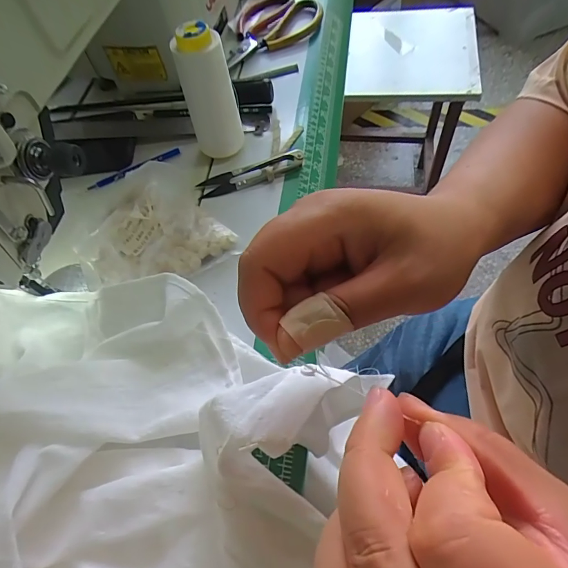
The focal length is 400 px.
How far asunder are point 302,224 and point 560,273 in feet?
0.516

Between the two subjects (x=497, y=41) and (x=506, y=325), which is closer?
(x=506, y=325)

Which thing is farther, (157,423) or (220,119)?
(220,119)

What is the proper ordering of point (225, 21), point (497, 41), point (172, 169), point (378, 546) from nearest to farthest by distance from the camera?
point (378, 546) → point (172, 169) → point (225, 21) → point (497, 41)

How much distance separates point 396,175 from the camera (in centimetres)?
142.1

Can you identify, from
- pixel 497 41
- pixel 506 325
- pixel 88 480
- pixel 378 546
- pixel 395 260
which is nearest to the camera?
pixel 378 546

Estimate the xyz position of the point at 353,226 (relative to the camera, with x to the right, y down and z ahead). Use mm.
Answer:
(28, -23, 159)

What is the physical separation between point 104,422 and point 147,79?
1.229 feet

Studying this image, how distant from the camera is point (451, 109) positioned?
926mm

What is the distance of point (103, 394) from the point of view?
25.4 centimetres

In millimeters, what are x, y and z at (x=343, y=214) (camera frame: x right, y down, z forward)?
(24, -28, 159)

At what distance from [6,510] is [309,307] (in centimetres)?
17.5

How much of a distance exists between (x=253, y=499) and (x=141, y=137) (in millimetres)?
360

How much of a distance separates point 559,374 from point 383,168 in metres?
1.326

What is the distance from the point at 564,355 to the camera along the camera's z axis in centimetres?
21.6

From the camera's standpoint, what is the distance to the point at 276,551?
204 mm

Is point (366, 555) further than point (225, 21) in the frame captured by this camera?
No

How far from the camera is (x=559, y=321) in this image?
0.218 m

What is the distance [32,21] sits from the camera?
226mm

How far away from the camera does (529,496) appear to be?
0.392ft

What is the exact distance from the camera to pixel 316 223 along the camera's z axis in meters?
0.158

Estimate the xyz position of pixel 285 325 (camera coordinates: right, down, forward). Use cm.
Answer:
(0.0, 1.6, 15.7)

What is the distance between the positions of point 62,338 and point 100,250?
0.076 meters
